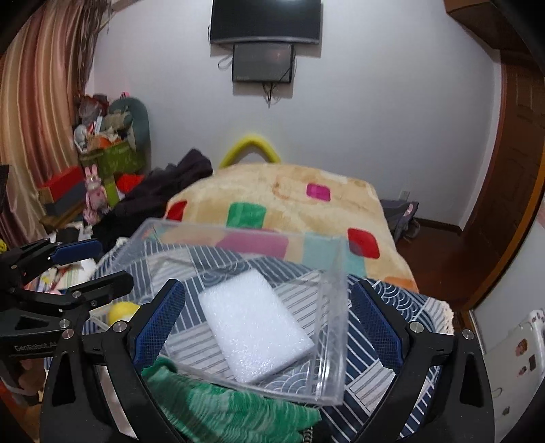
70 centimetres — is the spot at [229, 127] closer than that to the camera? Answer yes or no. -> no
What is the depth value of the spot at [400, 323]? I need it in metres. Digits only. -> 0.067
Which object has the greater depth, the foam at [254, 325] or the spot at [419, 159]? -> spot at [419, 159]
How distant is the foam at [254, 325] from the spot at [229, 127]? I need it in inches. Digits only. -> 59.0
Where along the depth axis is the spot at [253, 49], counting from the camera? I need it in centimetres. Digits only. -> 99.5
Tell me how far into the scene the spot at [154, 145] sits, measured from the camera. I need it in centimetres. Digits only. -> 154.9
